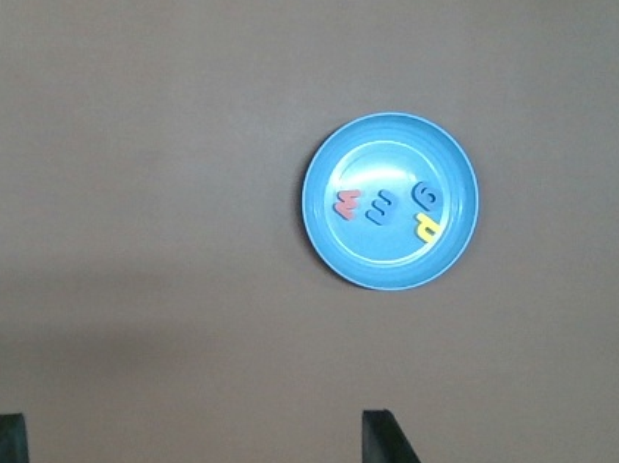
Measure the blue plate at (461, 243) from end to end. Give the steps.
Physical span ≈ 19.7 cm
Opposite edges: (301, 201), (478, 201)
Span in pixels = 478 − 301 = 177 px
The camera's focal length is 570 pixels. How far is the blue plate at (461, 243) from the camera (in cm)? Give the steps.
Distance = focal length × physical span ÷ span in pixels = 570 × 19.7 ÷ 177 = 63.4 cm
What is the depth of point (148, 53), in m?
0.638
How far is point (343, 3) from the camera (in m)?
0.641
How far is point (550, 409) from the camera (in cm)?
65.9
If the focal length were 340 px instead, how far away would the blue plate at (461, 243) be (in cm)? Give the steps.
Distance = focal length × physical span ÷ span in pixels = 340 × 19.7 ÷ 177 = 37.8 cm
